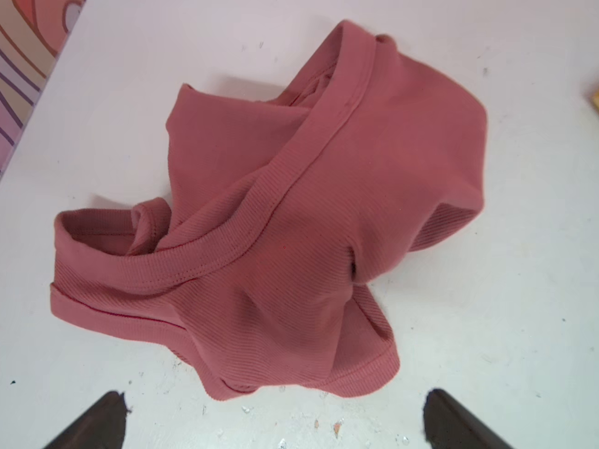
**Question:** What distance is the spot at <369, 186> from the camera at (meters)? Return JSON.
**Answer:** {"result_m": 0.135}

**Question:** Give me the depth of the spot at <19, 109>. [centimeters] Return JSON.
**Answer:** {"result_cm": 29.1}

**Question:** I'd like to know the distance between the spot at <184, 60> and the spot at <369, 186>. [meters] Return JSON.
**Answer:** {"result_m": 0.200}

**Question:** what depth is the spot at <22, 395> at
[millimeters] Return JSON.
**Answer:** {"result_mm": 196}

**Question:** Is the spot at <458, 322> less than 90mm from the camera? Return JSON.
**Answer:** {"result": false}

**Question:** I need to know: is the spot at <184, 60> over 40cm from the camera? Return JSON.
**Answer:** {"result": false}

